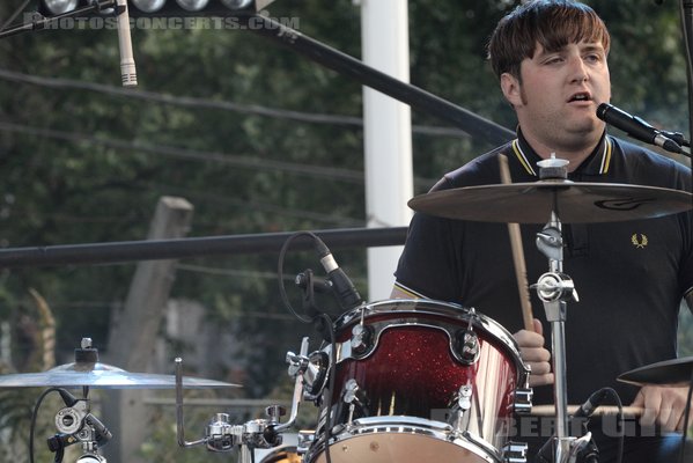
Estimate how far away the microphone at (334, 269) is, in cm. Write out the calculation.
Edge pixels: (314, 235), (355, 307)
Real size across the line of sight ≈ 19.5 cm
Size in pixels = √((355 - 314)² + (307 - 235)²) = 83 px
Focal length ≈ 2800 px
Distance = focal length × real size / size in pixels = 2800 × 19.5 / 83 = 657.8 cm
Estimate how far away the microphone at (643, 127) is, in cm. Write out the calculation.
Edge pixels: (596, 110), (689, 149)
Real size across the line of sight ≈ 23.1 cm
Size in pixels = √((689 - 596)² + (149 - 110)²) = 101 px
Distance = focal length × real size / size in pixels = 2800 × 23.1 / 101 = 640.4 cm
